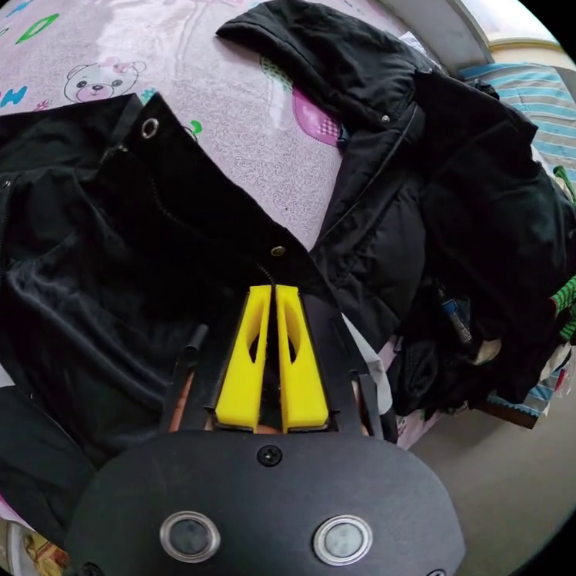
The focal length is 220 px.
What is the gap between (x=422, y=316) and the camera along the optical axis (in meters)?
0.398

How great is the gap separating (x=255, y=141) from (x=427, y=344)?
1.606ft

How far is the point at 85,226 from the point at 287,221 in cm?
22.8

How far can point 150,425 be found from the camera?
0.171 meters

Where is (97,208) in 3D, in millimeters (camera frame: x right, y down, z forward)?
(-177, -78, 145)

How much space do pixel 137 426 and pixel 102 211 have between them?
0.741 ft

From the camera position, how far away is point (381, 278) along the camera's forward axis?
284mm

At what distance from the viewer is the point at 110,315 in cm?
16.7

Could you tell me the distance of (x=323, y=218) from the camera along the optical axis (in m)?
0.297

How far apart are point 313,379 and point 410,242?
28.7 centimetres

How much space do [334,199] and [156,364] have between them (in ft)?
0.958

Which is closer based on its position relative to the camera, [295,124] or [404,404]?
[295,124]

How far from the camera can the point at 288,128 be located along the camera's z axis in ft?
0.838

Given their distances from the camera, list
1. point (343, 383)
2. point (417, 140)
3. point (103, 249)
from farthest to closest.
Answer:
point (417, 140), point (103, 249), point (343, 383)

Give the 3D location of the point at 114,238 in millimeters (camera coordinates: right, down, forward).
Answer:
(-161, -49, 158)

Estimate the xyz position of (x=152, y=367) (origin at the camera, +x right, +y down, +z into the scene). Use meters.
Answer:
(-0.137, 0.082, 0.184)

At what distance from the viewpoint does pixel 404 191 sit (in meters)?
0.273

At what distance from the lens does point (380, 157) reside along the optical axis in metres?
0.237

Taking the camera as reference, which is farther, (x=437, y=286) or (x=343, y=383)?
(x=437, y=286)

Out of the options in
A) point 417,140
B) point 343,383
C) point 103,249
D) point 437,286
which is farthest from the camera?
point 437,286

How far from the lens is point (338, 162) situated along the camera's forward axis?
0.996 feet

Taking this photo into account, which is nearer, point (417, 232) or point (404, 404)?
point (417, 232)

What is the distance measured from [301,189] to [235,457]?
0.954ft
